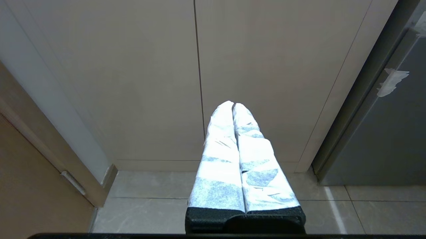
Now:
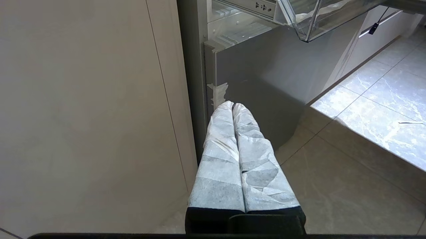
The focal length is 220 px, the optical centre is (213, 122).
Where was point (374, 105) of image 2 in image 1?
out of view
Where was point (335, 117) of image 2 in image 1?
out of view
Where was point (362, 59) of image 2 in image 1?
out of view
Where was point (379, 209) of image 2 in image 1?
out of view
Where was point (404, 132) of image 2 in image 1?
out of view
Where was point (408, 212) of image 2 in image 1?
out of view
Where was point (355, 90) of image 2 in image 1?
out of view
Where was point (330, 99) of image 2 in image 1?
out of view
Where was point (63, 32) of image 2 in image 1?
out of view
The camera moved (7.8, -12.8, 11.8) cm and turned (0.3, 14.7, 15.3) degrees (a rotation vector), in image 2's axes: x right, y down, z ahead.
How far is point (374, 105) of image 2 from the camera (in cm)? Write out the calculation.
In image 1: out of view, so can't triangulate
Estimated depth: about 150.7 cm
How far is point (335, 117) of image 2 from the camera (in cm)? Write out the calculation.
In image 1: out of view, so can't triangulate
Estimated depth: about 143.6 cm
